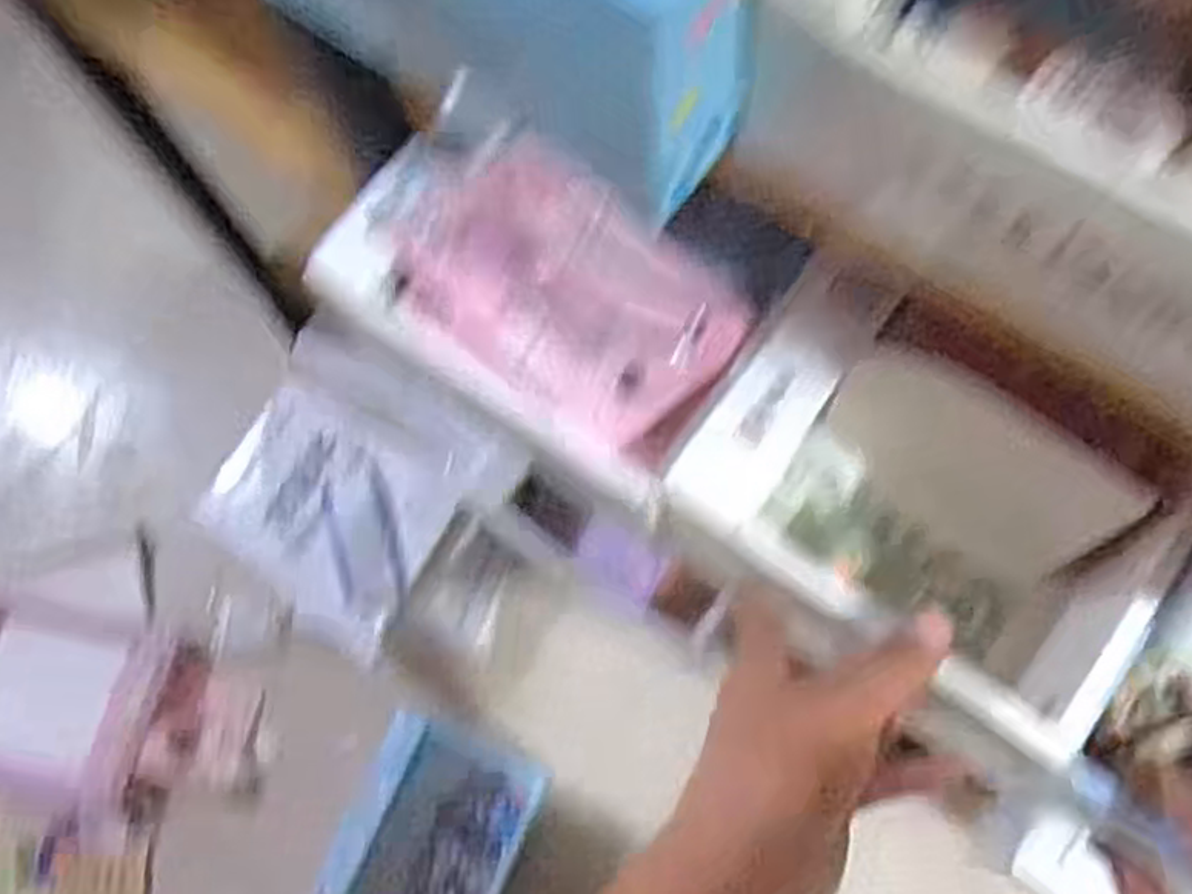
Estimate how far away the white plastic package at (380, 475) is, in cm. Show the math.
Endpoints: (464, 409), (299, 628)
Real size ≈ 29.6 cm
Size in pixels = √((464 − 299)² + (628 − 409)²) = 274 px
Focal length ≈ 1050 px
Distance from the camera = focal length × real size / size in pixels = 1050 × 29.6 / 274 = 113.4 cm
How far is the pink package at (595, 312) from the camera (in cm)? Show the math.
Endpoints: (431, 167), (714, 381)
Real size ≈ 15.4 cm
Size in pixels = √((714 − 431)² + (381 − 167)²) = 355 px
Distance from the camera = focal length × real size / size in pixels = 1050 × 15.4 / 355 = 45.5 cm
